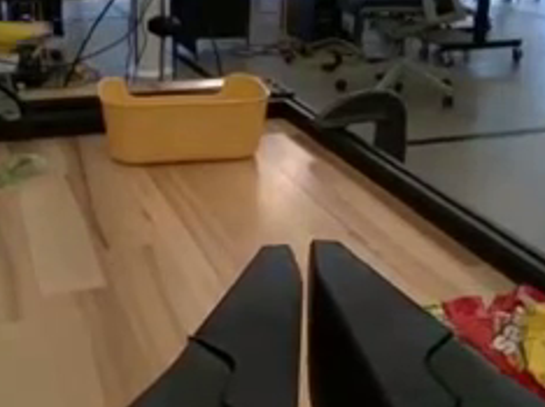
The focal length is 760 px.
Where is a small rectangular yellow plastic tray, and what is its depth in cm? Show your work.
Pixel: (164, 126)
Opposite edges: (106, 121), (264, 118)
Size in the image = √((264 - 106)² + (121 - 118)²) = 158 px
Actual size ≈ 14.0 cm
Distance = focal length · actual size / size in the image = 760 · 14.0 / 158 = 67.3 cm
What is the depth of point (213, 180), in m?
0.645
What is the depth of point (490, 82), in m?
4.217
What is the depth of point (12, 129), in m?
0.743
